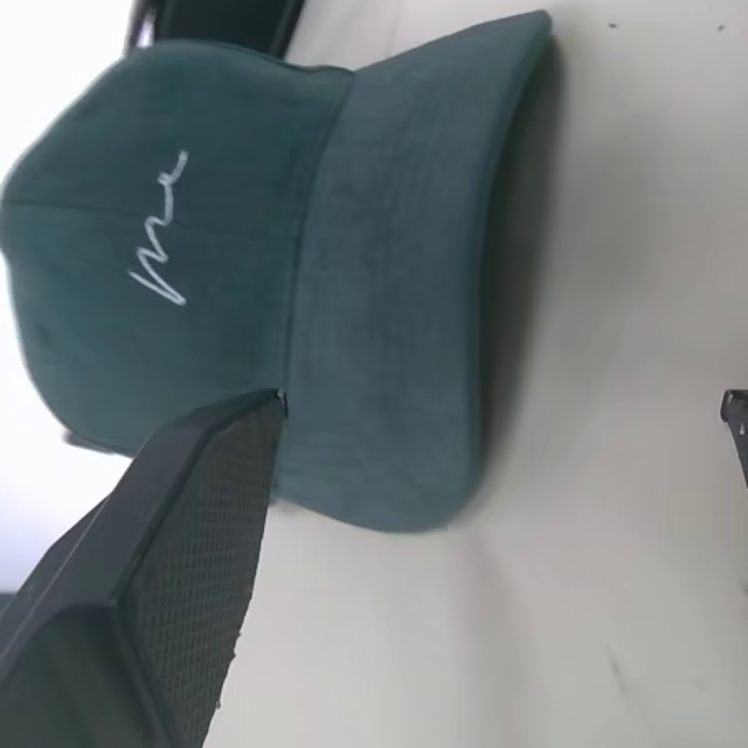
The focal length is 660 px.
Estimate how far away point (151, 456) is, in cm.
7.1
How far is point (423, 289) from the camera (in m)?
0.164
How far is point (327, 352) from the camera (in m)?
0.187
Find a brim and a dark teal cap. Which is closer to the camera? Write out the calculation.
Brim: pixel (383, 385), depth ~ 17.4 cm
Dark teal cap: pixel (236, 220), depth ~ 20.3 cm
Depths: 17.4 < 20.3
Answer: brim
